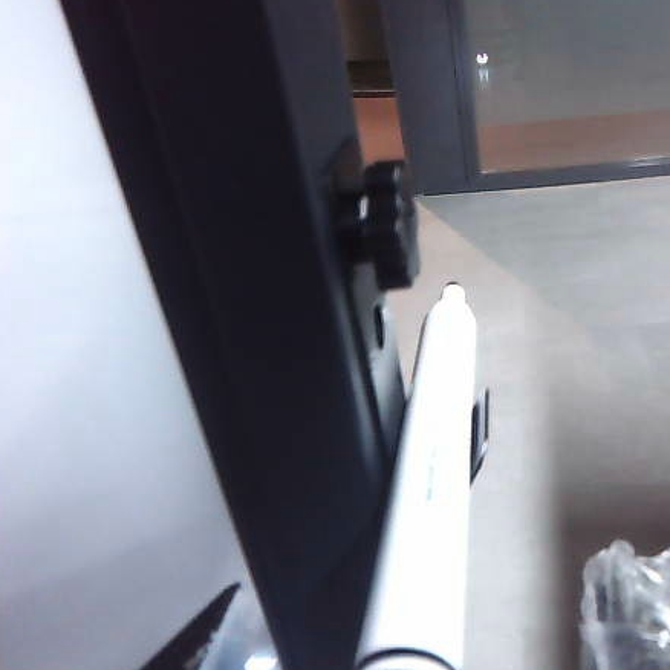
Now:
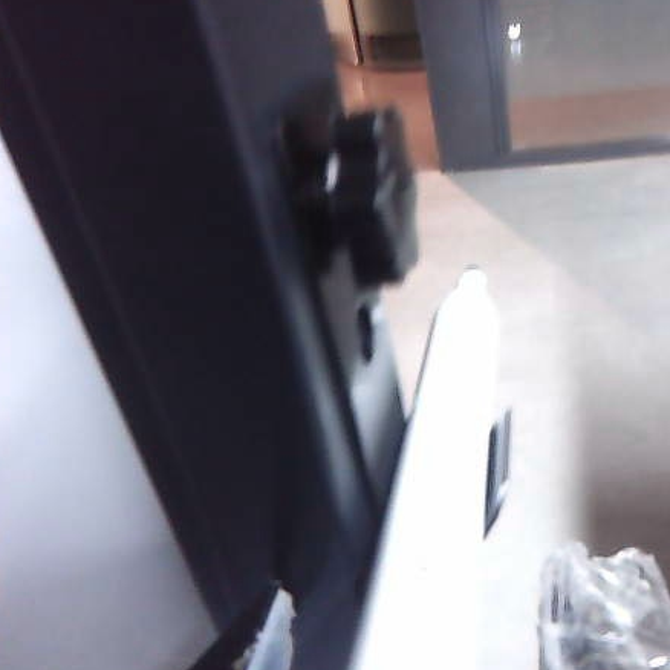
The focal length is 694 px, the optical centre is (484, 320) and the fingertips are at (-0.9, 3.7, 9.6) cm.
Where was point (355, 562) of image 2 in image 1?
[378, 501]
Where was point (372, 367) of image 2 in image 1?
[384, 354]
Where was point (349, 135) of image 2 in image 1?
[375, 180]
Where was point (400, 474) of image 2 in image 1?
[404, 441]
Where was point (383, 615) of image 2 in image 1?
[400, 545]
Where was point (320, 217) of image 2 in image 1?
[354, 239]
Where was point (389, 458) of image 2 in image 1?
[395, 428]
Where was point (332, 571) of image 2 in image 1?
[360, 508]
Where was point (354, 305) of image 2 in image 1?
[371, 305]
